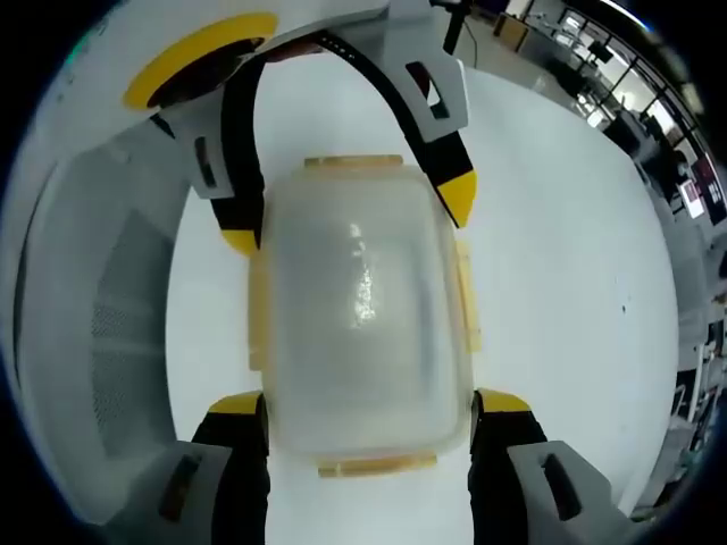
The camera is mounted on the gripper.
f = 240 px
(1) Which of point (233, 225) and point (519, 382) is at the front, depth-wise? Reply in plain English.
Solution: Point (233, 225).
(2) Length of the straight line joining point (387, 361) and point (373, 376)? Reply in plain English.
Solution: Somewhere around 0.013 m.
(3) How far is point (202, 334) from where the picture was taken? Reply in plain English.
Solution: The depth is 0.171 m.
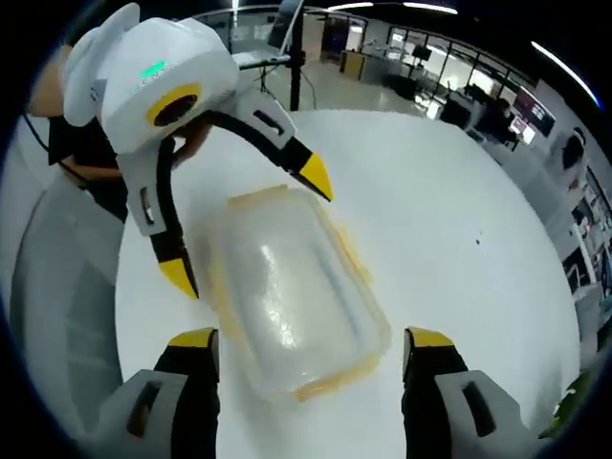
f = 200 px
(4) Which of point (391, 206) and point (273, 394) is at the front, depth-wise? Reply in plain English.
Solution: Point (273, 394).
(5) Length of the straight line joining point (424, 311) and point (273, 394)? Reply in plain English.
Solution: Somewhere around 0.196 m.
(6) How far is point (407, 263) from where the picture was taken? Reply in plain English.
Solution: The depth is 0.245 m.
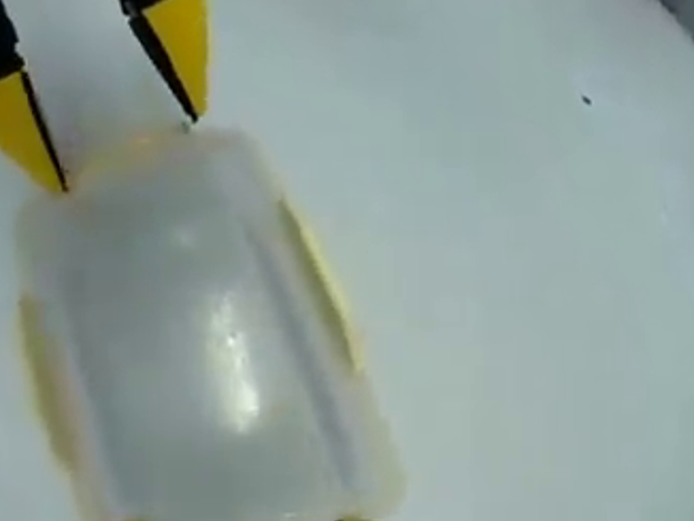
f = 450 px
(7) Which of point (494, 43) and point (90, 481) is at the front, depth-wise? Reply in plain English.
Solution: Point (90, 481).
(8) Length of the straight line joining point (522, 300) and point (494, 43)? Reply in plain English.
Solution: Somewhere around 0.249 m.
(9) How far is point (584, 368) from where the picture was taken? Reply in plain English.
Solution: The depth is 0.257 m.
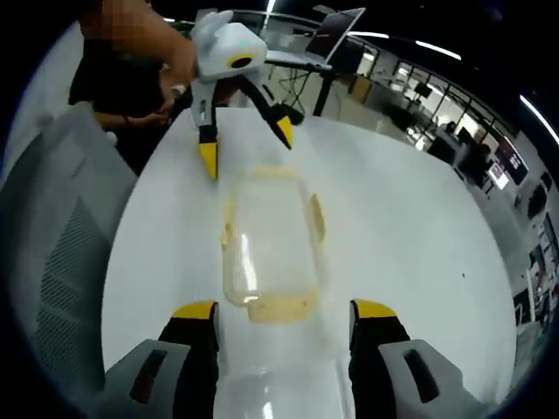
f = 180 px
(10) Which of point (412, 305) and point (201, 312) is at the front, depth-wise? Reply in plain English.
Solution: Point (201, 312).
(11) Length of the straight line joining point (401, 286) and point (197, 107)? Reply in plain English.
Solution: Somewhere around 0.349 m.
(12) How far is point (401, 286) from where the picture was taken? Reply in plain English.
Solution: The depth is 0.200 m.
